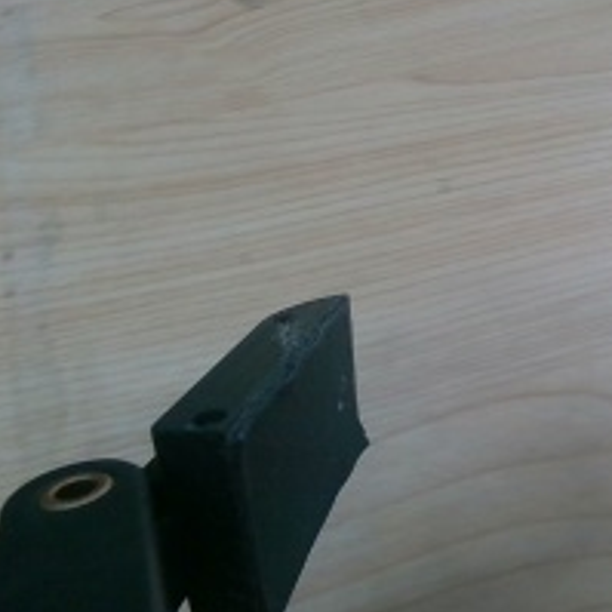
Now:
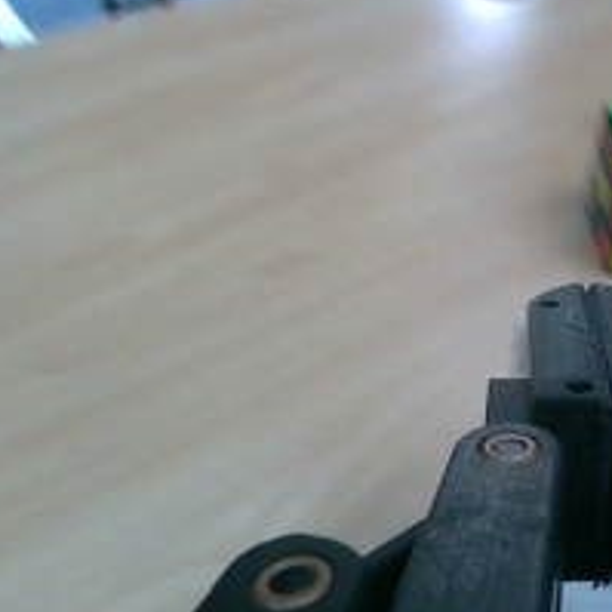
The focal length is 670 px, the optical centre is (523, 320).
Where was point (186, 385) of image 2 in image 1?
[588, 147]
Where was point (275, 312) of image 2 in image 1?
out of view
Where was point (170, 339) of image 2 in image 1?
[571, 81]
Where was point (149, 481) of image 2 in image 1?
[533, 259]
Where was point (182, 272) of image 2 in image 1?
[590, 2]
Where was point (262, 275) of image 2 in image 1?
out of view
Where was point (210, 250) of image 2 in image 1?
out of view
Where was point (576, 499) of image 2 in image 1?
on the gripper
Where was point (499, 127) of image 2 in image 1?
out of view
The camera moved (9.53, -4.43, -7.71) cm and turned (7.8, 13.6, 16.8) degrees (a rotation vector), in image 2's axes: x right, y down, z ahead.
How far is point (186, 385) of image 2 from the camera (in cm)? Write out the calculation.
Match in image 1: (588, 147)
Lens distortion: small
With the camera's turn undone = (588, 147) rotated by (-7.8, -13.6, -16.8) degrees = (391, 251)
Disparity in x = 391 - 186 = 205 px
Pixels from centre = 391 - 523 = -132 px
Depth = (focal length * move right - pixels from centre * move ahead) / disparity = (670 * 9.53 - (-132) * (-7.71)) / 205 = (6385.1 - 1017.72) / 205 = 5367.38 / 205 = 26.2 cm
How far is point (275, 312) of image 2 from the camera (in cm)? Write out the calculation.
Match in image 1: out of view, so can't triangulate
Depth by eye ~ 28.5 cm
